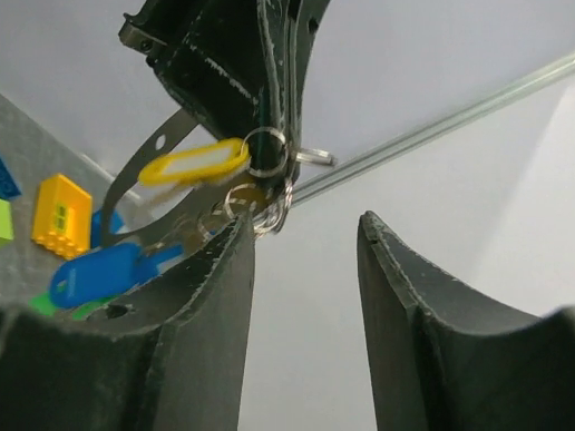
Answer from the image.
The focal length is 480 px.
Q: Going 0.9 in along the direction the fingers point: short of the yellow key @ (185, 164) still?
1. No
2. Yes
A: 2
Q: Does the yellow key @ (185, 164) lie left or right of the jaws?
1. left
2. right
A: 1
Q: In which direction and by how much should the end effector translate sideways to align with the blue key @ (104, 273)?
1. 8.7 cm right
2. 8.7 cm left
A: 2
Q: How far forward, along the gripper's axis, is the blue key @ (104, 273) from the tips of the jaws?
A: 1.2 cm
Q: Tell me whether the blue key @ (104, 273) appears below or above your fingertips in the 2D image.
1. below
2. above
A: 1
